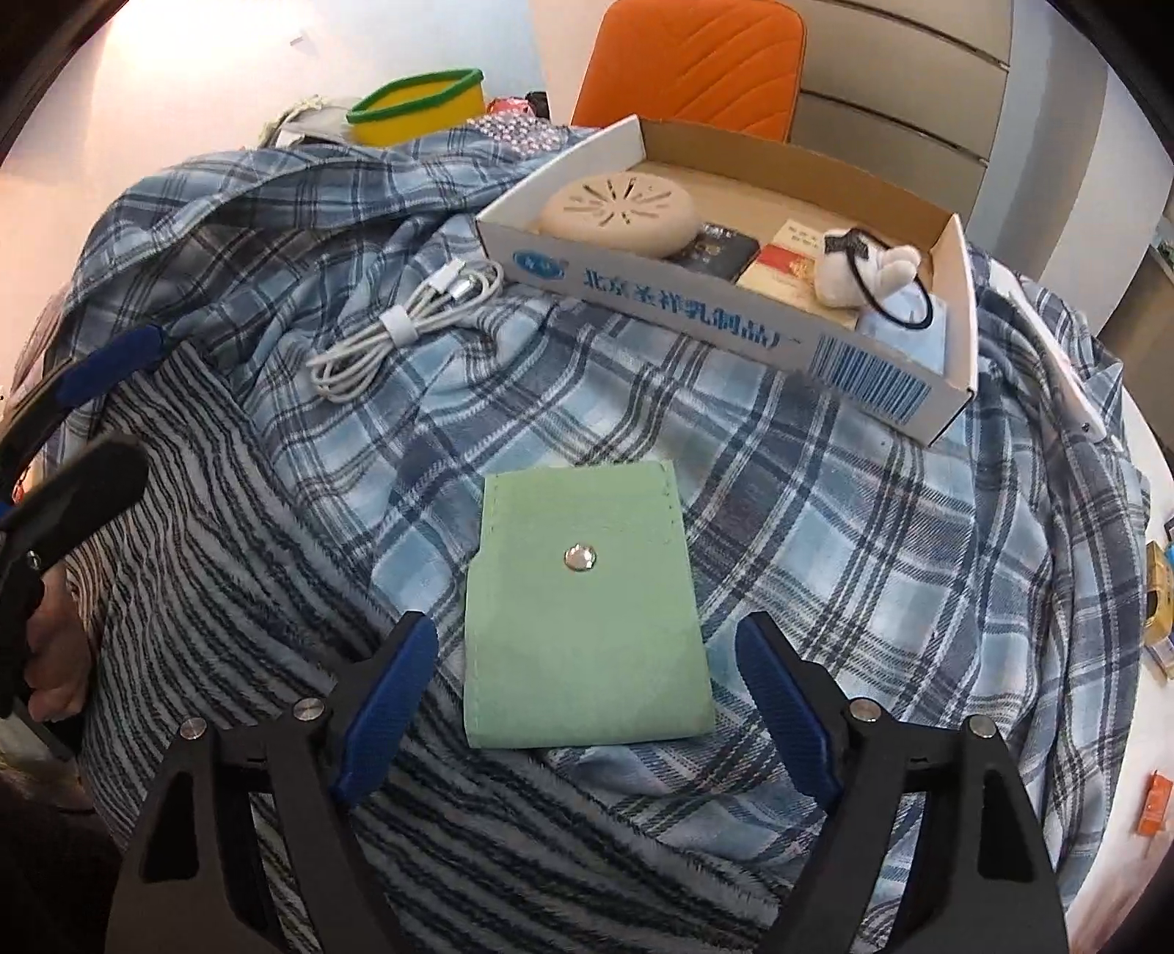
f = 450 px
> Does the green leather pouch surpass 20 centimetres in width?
No.
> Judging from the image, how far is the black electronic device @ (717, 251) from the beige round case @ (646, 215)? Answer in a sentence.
A straight line from the black electronic device @ (717, 251) to the beige round case @ (646, 215) would be 3.7 centimetres long.
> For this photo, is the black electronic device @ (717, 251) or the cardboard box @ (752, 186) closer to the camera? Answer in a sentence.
Between the black electronic device @ (717, 251) and the cardboard box @ (752, 186), the one more in the foreground is the black electronic device.
